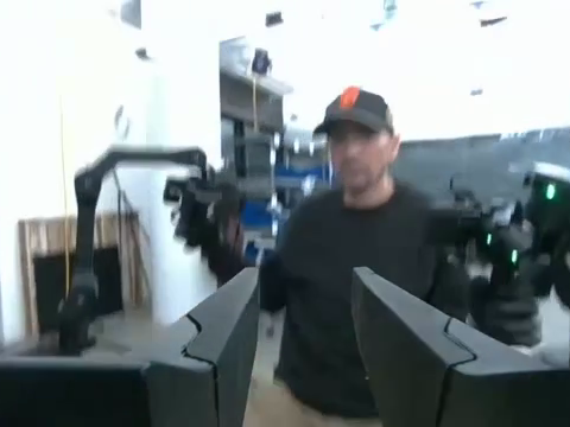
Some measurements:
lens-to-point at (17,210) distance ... 3.0 m
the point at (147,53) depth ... 3.4 m
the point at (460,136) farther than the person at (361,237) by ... 3.6 m
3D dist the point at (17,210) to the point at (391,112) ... 3.2 m
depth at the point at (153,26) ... 3.4 m
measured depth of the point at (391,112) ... 0.8 m
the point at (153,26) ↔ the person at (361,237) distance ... 3.4 m
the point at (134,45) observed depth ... 3.4 m
